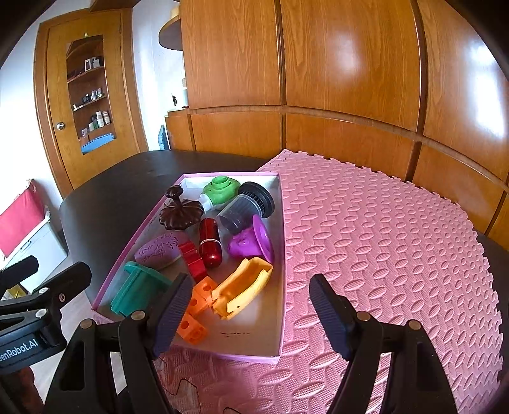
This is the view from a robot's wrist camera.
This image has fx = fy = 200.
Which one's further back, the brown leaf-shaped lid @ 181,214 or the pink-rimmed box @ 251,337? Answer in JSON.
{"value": "brown leaf-shaped lid"}
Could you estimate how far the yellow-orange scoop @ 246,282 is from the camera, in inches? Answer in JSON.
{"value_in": 7.1}
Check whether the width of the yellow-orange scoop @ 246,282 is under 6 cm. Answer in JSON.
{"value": true}
